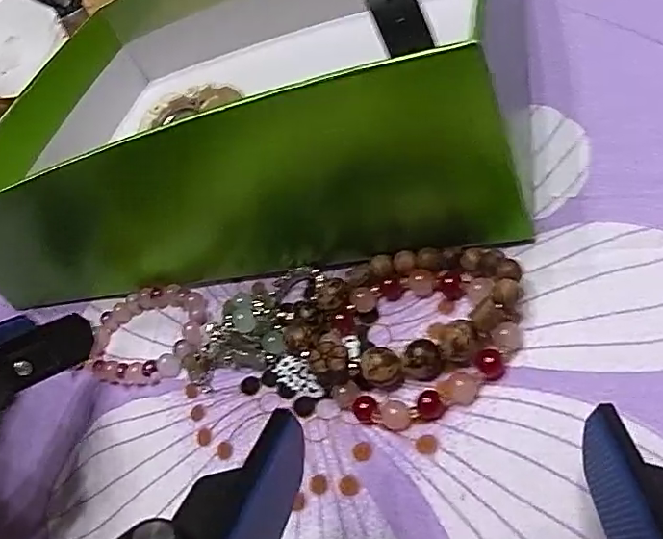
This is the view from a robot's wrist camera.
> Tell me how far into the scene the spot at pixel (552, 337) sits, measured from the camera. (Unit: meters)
Estimated at 0.157 m.
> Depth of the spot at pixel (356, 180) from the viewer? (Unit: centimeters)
The depth is 17.4 cm.
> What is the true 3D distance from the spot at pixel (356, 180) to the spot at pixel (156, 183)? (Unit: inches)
2.7 in
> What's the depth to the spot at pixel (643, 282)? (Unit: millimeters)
154 mm, roughly.
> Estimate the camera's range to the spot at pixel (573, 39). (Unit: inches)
I'd say 9.5 in.
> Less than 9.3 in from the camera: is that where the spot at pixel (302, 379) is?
Yes
